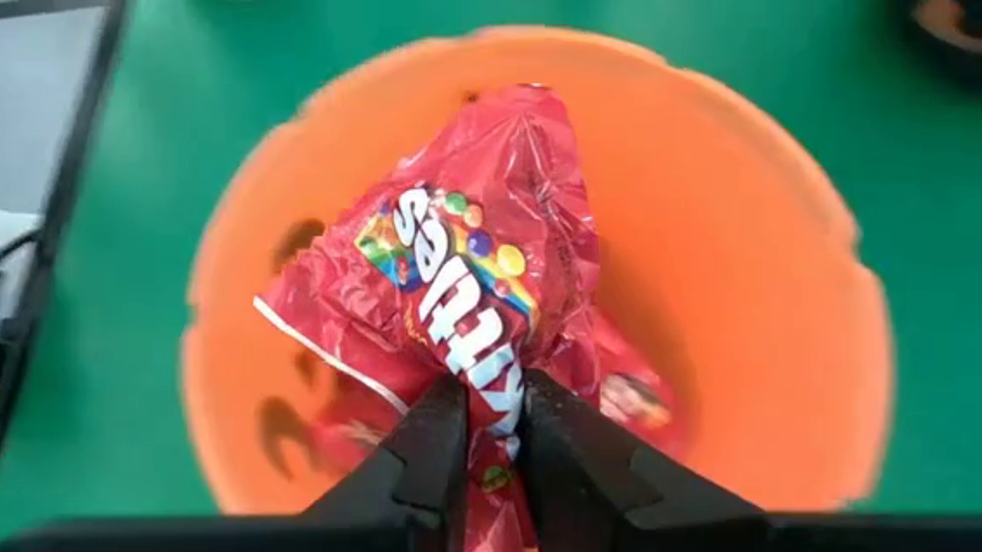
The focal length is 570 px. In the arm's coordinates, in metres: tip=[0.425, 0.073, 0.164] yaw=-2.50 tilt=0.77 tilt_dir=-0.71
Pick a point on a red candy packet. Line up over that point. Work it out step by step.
Red candy packet: at (476, 261)
Spot straight below the gripper: (486, 408)
Gap right in the picture ≈ 0.001 m
Gap up in the picture ≈ 0.024 m
Picture right, in the arm's axes = (cos(yaw), sin(yaw)) = (cos(-2.50), sin(-2.50)) = (-0.801, -0.598)
Picture up, in the arm's axes = (-sin(yaw), cos(yaw)) = (0.598, -0.801)
Move = gap right × picture right + gap up × picture up = 0.001 × (-0.801, -0.598) + 0.024 × (0.598, -0.801) = (0.014, -0.020) m
Target = tip + move = (0.425, 0.073) + (0.014, -0.020) = (0.439, 0.053) m
Distance to move = √(0.014² + (-0.020)²) = 0.024 m
Lined up already (within 0.02 m)? 0.024 ≥ 0.02, so no
